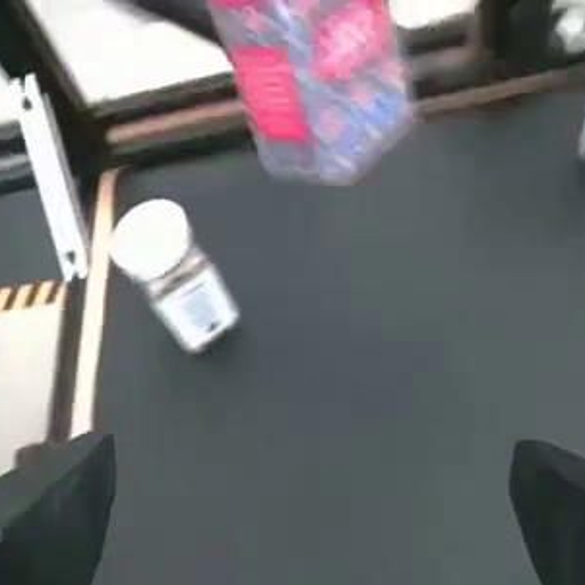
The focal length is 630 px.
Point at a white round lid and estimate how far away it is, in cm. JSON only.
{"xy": [152, 239], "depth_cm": 36.8}
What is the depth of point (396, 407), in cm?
39.3
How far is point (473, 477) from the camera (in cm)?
36.2
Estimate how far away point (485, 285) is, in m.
0.42
